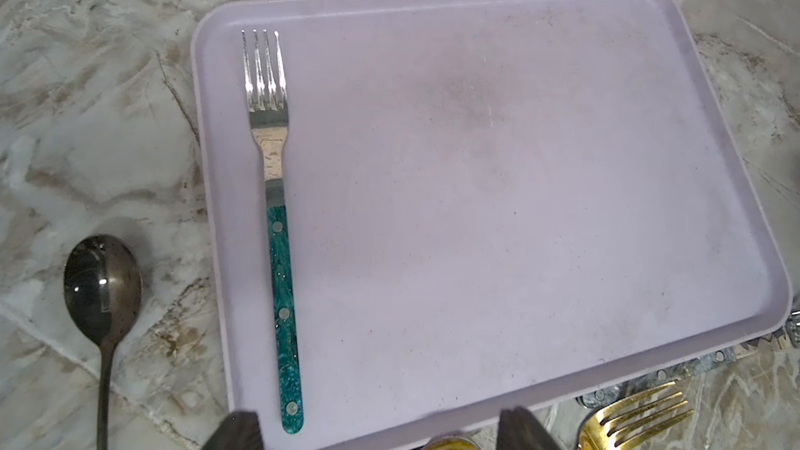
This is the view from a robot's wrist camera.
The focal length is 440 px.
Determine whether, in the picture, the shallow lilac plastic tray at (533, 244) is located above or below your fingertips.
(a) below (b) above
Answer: (b)
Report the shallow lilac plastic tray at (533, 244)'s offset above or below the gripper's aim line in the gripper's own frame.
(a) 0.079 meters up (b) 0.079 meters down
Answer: (b)
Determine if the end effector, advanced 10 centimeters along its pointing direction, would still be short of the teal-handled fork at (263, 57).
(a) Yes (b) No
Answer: (a)
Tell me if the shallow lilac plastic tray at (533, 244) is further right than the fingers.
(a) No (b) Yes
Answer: (b)
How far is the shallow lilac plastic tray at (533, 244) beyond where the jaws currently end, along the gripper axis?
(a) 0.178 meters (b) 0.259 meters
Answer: (a)
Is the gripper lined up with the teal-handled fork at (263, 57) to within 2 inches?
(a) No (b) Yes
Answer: (a)
